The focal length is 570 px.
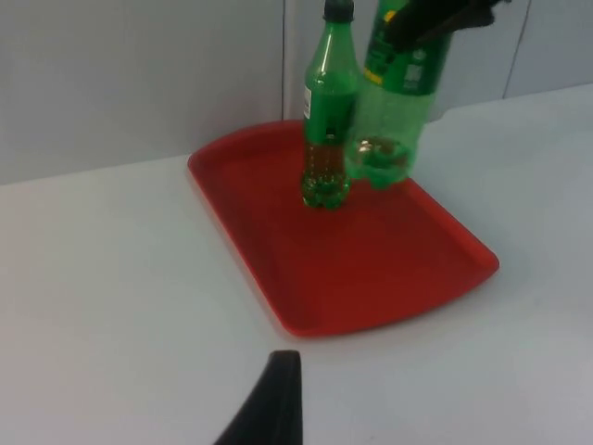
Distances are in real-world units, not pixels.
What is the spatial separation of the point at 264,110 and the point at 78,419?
475mm

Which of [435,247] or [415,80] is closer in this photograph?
[415,80]

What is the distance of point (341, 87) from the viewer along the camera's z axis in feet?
1.94

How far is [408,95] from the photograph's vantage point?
46.3 centimetres

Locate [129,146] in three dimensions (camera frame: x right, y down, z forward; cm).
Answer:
(-22.1, -11.2, 73.7)

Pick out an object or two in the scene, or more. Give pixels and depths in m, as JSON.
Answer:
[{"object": "tray", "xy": [371, 269], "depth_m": 0.614}]

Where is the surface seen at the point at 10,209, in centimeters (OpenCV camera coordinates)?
(-33.8, -2.6, 67.0)

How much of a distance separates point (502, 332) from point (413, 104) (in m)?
0.24

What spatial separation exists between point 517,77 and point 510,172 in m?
0.23

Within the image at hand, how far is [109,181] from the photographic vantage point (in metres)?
0.72

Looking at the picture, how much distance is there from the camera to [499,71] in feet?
2.97

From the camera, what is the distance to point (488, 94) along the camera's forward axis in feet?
3.05

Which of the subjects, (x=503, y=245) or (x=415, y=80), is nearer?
(x=415, y=80)

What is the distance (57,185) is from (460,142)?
55.7cm

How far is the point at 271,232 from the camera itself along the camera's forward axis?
25.81 inches

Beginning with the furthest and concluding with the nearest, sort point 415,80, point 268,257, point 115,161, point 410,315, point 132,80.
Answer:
point 115,161
point 132,80
point 268,257
point 410,315
point 415,80

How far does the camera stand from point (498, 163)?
80.0 centimetres

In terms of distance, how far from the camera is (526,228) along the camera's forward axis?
0.69 meters
